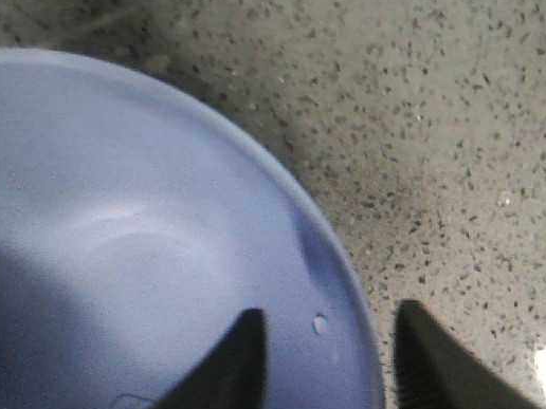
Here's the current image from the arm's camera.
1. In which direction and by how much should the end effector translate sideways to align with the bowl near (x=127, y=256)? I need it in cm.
left by 6.8 cm
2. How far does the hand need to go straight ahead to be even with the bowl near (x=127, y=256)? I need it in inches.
2.3 in
